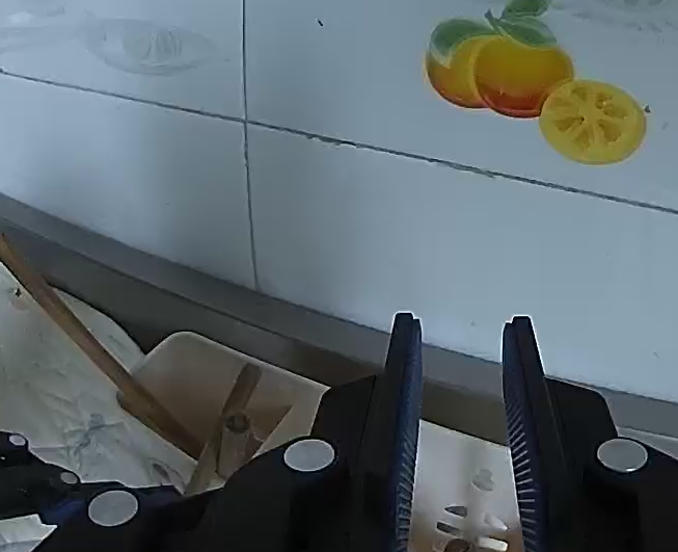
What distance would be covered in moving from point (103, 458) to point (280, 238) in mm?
207

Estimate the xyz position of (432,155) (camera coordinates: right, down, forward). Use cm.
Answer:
(4.3, -5.6, 29.1)

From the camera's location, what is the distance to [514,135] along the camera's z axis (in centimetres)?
26.7

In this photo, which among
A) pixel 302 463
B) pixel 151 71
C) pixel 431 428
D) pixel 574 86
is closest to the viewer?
pixel 302 463

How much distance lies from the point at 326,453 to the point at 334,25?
0.238m

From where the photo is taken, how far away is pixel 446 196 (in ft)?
0.980

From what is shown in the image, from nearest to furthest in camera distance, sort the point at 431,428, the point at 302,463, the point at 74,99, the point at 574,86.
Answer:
the point at 302,463, the point at 574,86, the point at 431,428, the point at 74,99

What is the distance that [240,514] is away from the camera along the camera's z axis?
76 millimetres

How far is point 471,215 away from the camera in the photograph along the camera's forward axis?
29.8cm

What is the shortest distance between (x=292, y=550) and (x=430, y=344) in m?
0.287

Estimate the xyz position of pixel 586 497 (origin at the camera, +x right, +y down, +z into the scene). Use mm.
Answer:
(32, 31, 79)

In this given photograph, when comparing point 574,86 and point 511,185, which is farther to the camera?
point 511,185

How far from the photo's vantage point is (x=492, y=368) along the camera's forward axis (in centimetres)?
33.7

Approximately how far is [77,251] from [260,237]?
0.158m

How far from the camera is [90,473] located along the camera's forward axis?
401mm

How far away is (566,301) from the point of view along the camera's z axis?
299 millimetres

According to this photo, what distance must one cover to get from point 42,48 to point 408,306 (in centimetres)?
29.5

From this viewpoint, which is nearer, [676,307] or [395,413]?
[395,413]

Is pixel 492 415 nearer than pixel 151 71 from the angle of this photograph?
Yes

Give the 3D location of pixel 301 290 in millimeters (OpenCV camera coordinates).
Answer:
(-22, 9, 376)

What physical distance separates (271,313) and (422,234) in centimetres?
11.4

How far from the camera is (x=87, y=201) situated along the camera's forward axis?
0.434 metres

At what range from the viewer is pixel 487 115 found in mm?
268
